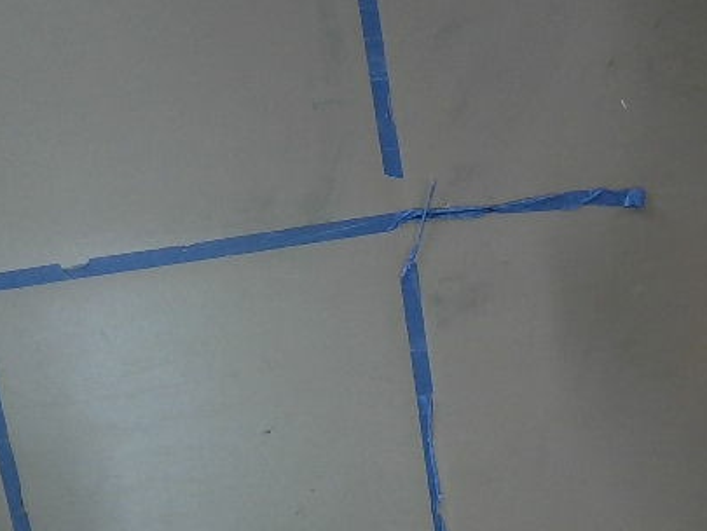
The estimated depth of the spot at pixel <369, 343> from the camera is 45.2 cm.
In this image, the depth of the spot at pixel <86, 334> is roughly 45.4 cm.
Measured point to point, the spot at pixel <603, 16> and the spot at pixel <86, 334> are 32.8 cm apart.
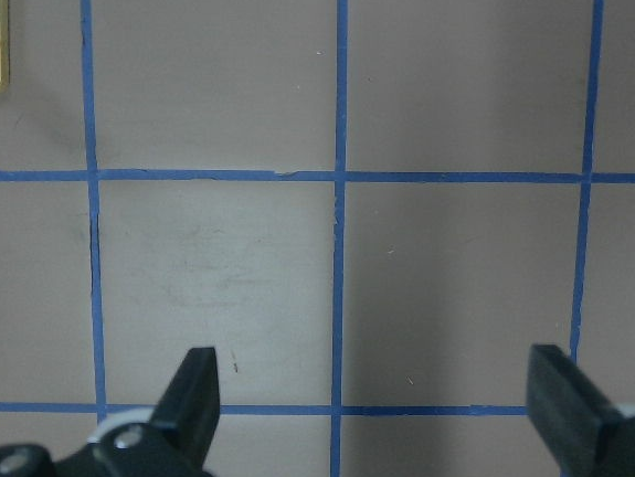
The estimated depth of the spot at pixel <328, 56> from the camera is 48.2 cm.
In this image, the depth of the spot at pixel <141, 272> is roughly 51.4 cm.
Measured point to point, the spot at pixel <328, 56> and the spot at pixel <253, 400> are 34.5 cm apart.
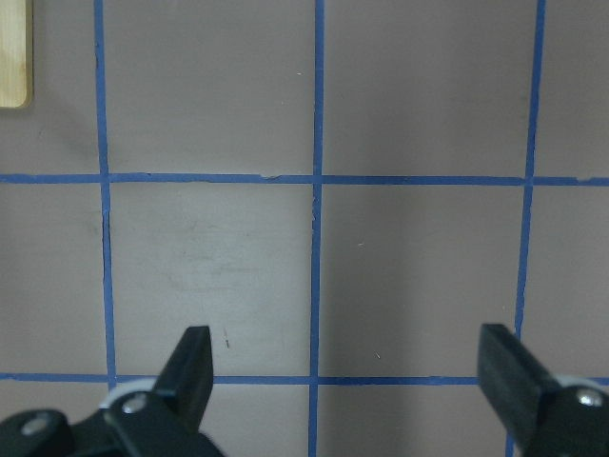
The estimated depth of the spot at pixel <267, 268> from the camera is 51.0 cm.
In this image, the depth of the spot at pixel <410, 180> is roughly 49.9 cm.
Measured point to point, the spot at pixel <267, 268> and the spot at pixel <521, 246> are 29.1 cm apart.
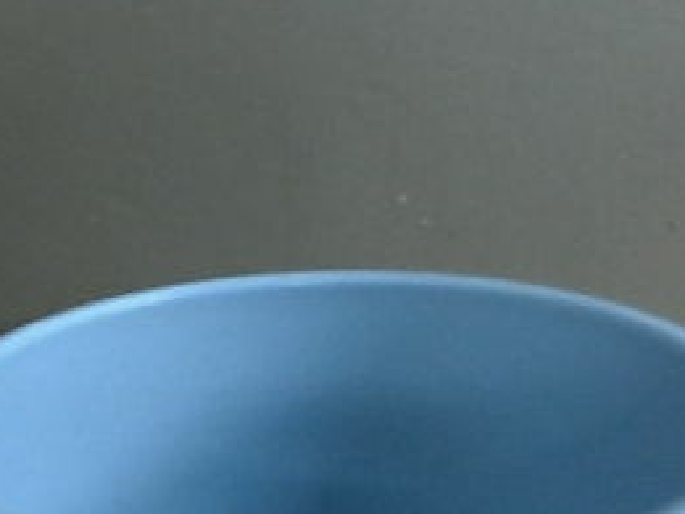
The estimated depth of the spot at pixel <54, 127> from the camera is 14.4 cm.
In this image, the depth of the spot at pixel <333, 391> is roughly 15.5 cm.
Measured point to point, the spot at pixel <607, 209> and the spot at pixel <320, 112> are 4.6 cm apart.
